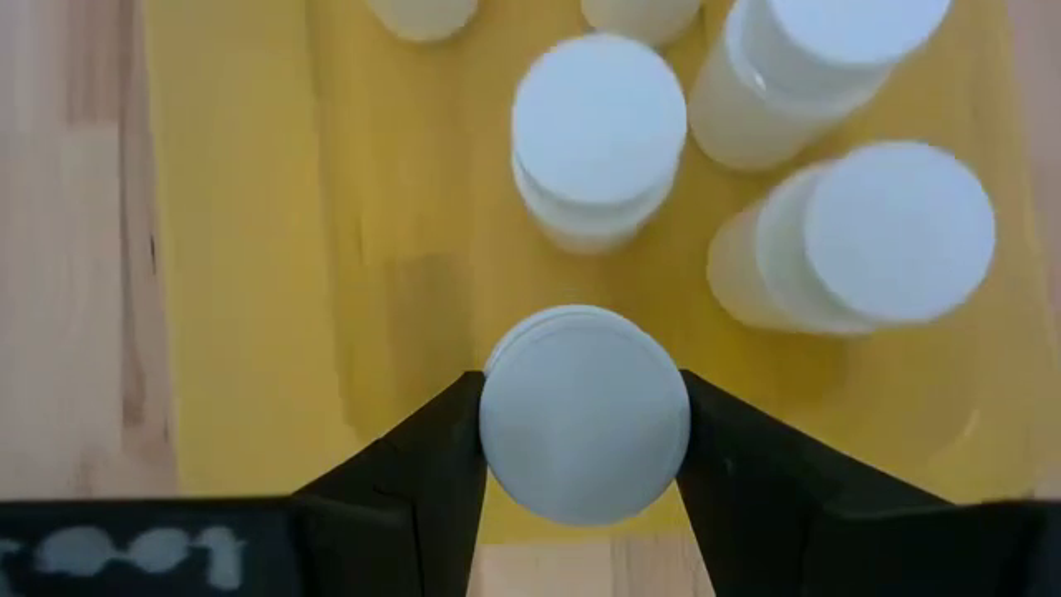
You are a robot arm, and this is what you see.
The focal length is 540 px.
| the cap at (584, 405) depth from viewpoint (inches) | 3 |
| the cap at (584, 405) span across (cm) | 3 |
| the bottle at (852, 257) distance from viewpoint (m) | 0.10 |
